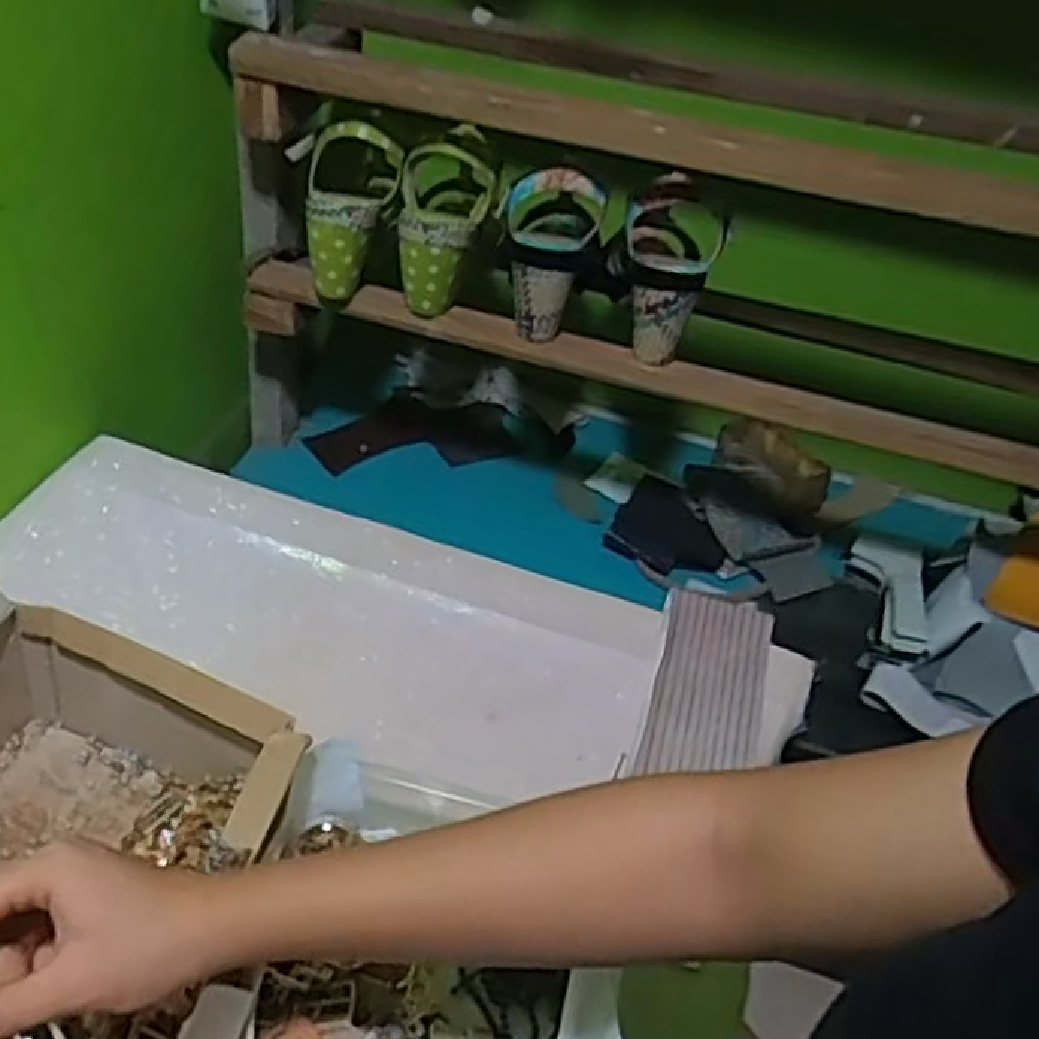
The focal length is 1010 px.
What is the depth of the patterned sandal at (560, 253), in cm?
82.3
